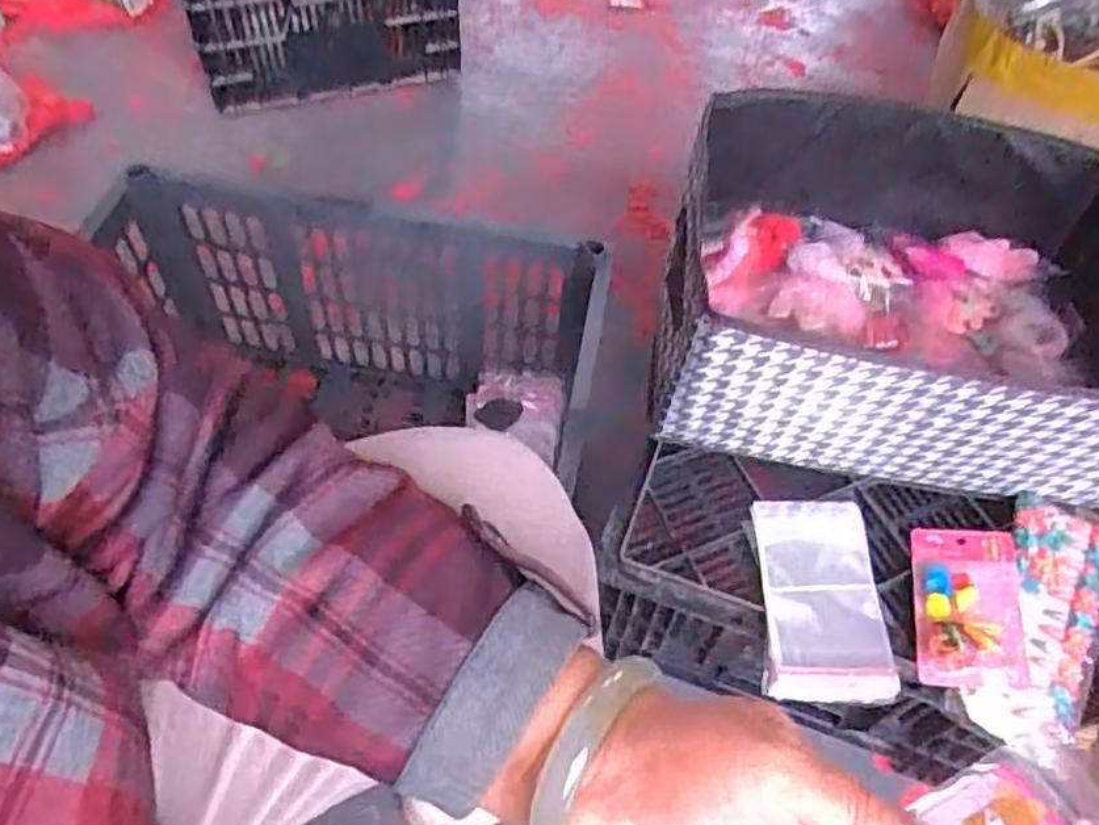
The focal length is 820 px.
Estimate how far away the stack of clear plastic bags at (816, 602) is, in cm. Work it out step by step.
Edges: (818, 500), (833, 703)
Physical size ≈ 16.5 cm
Apparent size = √((833 − 818)² + (703 − 500)²) = 204 px
Distance from the camera = focal length × physical size / apparent size = 820 × 16.5 / 204 = 66.3 cm
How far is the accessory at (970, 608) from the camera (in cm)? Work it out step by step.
Edges: (970, 529), (970, 689)
Physical size ≈ 12.8 cm
Apparent size = 689 − 529 = 160 px
Distance from the camera = focal length × physical size / apparent size = 820 × 12.8 / 160 = 65.6 cm
